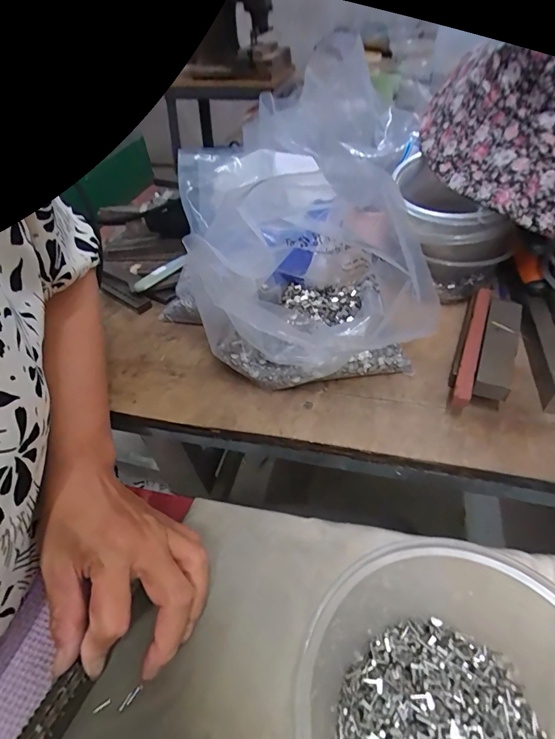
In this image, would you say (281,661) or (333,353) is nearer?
(281,661)

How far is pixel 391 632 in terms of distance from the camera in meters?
0.241

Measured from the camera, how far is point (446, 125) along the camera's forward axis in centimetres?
37.2

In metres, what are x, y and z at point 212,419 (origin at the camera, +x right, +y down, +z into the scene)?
(-0.052, 0.040, 0.331)

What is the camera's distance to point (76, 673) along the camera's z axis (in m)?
0.229

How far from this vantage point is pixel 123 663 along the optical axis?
243mm

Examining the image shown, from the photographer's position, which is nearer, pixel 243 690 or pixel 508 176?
pixel 243 690

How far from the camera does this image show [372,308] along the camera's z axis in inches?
13.31

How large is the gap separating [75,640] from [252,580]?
0.106m

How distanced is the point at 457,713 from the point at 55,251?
34.8cm

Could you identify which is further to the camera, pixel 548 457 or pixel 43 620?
pixel 548 457

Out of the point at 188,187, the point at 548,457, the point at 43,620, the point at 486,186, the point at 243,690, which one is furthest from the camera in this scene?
the point at 188,187

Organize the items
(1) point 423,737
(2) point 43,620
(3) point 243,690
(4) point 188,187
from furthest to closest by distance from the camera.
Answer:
(4) point 188,187
(2) point 43,620
(3) point 243,690
(1) point 423,737

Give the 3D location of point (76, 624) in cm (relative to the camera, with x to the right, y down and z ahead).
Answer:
(-11.6, 14.7, 24.0)

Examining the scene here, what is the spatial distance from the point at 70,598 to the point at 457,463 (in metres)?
0.262

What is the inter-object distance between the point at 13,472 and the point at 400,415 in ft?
0.857

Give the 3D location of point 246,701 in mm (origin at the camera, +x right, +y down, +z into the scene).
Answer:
(-17, 180, 225)

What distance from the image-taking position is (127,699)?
8.97 inches

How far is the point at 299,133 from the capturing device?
1.254ft

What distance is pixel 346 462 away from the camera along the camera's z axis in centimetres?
35.4

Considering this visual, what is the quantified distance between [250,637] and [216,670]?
0.024 m

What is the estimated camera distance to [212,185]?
40.1cm

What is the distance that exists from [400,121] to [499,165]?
0.157m
